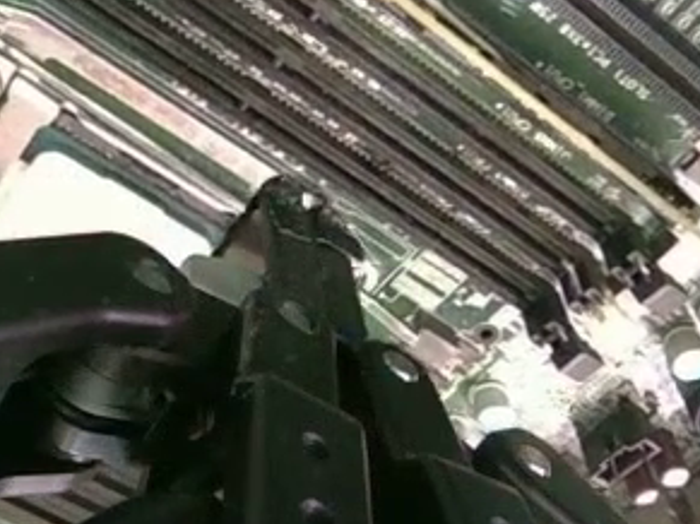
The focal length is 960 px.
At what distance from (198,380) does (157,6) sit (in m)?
0.079

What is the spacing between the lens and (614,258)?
0.183 meters

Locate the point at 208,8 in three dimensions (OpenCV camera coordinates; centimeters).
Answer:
(-2.4, -4.3, 16.1)

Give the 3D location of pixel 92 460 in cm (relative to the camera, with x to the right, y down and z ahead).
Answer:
(-2.9, 2.2, 10.4)

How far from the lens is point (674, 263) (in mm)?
182

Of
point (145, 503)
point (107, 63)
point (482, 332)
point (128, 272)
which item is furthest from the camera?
point (482, 332)

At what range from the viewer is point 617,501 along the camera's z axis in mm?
234

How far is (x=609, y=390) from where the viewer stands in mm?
216

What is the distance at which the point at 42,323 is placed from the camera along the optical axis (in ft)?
0.299

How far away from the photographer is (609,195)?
0.611ft

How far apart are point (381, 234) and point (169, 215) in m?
0.042

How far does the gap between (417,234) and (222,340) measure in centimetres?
7.8

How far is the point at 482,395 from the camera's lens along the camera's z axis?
0.212 metres

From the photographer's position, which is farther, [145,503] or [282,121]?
[282,121]

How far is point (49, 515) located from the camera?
0.229 meters

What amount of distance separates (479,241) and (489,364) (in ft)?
0.107

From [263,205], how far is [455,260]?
54 mm

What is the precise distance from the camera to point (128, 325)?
3.92 inches

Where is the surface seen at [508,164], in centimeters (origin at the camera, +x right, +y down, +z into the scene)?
(2.8, -1.8, 17.9)

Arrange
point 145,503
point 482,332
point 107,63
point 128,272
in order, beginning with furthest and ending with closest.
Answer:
point 482,332
point 107,63
point 128,272
point 145,503

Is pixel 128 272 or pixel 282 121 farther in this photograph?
pixel 282 121

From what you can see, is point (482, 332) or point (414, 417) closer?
point (414, 417)

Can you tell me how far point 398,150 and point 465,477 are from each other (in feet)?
0.292
